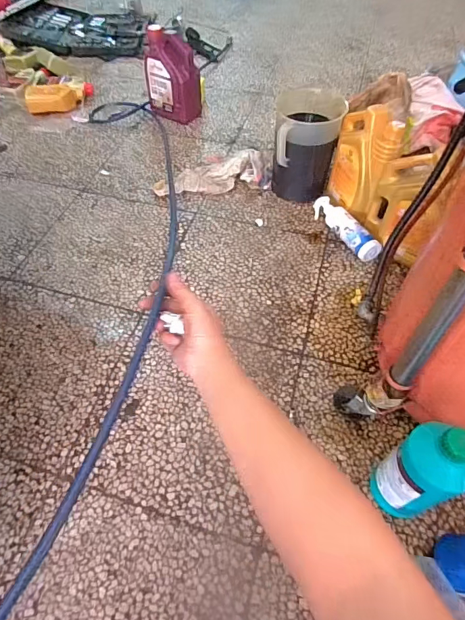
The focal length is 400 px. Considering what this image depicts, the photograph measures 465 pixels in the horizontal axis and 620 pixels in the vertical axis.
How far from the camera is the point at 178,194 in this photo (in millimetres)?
1211

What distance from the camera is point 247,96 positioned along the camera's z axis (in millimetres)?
1581

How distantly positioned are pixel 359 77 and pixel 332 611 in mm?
1860

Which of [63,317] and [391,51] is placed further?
[391,51]

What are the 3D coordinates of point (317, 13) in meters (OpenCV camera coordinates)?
(0.447, -1.564, 2.096)

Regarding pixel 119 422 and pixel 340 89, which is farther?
pixel 340 89

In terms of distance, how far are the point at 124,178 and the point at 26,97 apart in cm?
60.1

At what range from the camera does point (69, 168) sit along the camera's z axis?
1301 millimetres

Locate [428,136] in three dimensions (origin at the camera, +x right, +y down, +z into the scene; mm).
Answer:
(493, -437, 1014)

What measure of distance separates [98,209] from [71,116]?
0.548 meters

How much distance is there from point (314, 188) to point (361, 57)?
98.7cm

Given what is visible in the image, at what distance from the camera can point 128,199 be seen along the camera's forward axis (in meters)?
1.205

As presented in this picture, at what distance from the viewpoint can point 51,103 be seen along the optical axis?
146.7cm

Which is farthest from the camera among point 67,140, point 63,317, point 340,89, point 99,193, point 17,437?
point 340,89

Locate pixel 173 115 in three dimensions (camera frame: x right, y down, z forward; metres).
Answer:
(-0.215, -0.707, 1.428)

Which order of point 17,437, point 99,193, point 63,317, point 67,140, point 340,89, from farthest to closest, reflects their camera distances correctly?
point 340,89 > point 67,140 > point 99,193 > point 63,317 > point 17,437

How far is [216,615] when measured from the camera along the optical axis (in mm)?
624

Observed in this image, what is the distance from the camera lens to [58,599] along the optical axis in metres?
0.624

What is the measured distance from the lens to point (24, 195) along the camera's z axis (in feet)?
3.938

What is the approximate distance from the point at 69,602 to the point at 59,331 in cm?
52.3

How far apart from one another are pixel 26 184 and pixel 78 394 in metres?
0.786

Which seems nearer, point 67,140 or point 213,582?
point 213,582

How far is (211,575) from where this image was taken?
654 millimetres
